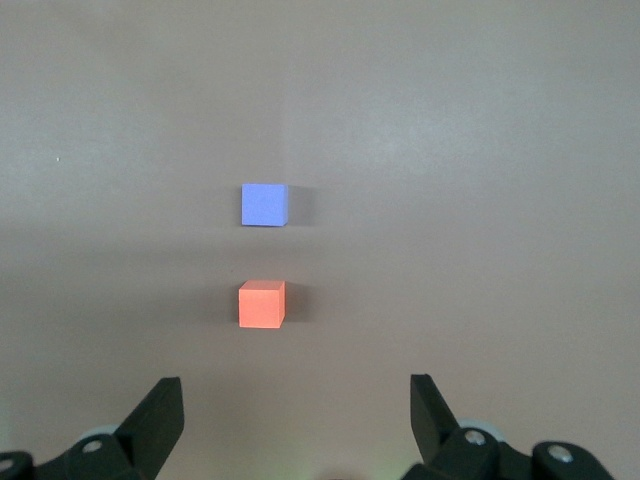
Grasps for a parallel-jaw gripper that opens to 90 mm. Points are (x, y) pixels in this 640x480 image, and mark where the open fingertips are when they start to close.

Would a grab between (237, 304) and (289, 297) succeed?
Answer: Yes

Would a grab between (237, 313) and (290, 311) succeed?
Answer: Yes

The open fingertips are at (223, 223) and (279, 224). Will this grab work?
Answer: No

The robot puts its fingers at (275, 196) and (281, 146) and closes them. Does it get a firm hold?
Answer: No

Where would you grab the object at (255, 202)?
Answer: [[241, 202], [294, 205]]

